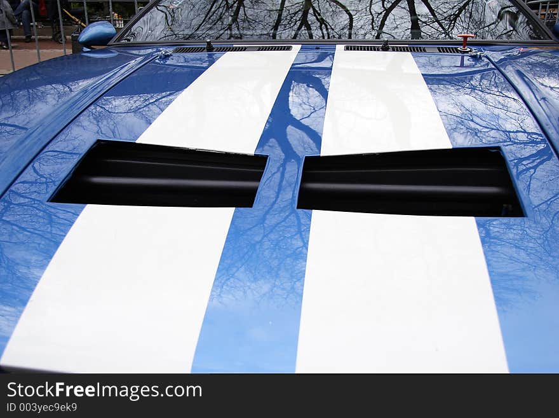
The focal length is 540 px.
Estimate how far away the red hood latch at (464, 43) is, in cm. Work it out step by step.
Edges: (466, 33), (466, 52)
True size ~ 6.7 cm
Size in pixels = 52 - 33 = 19 px
Distance = focal length * true size / size in pixels = 540 * 6.7 / 19 = 190.4 cm
